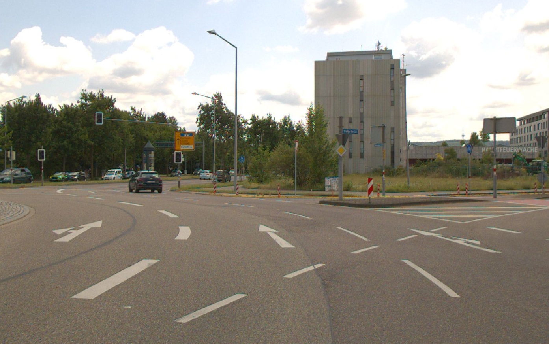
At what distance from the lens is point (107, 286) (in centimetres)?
749

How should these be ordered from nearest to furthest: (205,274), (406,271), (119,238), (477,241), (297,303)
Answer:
1. (297,303)
2. (205,274)
3. (406,271)
4. (119,238)
5. (477,241)

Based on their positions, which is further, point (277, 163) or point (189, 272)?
point (277, 163)

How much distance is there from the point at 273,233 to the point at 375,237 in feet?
7.34

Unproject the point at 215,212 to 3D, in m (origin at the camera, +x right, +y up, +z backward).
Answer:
(-1.86, -1.22, -19.98)

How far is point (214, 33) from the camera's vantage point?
4222cm

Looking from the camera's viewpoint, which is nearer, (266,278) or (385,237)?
(266,278)

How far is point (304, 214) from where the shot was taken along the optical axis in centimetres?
2034

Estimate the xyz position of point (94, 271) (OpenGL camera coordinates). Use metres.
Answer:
(-2.42, -1.27, -8.55)

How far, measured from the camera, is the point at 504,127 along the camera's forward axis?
34.5 meters

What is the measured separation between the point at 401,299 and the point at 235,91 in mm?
37211

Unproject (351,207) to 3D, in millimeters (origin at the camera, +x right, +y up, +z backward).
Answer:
(2945, -1294, -24633)

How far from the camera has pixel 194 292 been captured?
7240 millimetres

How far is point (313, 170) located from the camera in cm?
4963

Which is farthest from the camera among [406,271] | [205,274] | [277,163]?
[277,163]

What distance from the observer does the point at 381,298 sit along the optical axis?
726cm

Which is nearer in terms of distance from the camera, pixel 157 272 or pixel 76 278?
pixel 76 278

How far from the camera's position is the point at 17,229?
13.3m

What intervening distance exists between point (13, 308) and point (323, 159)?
143 ft

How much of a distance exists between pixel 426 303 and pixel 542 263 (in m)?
4.16

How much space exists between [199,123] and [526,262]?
227ft

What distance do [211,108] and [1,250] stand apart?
68903 millimetres

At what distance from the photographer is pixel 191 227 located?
14.8 meters
